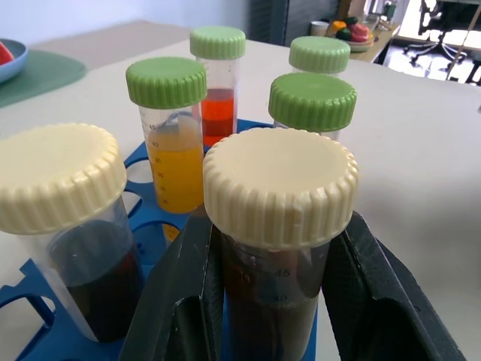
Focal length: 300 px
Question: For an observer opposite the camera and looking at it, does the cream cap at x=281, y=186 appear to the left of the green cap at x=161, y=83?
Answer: Yes.

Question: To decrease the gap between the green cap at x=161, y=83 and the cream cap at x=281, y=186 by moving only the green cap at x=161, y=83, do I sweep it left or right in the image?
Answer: Right.

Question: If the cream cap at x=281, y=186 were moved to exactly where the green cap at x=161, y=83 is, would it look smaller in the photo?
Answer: Yes.

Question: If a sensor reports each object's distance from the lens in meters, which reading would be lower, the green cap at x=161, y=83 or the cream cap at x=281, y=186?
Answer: The cream cap.

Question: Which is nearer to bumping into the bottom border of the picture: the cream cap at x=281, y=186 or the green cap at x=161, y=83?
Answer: The cream cap.

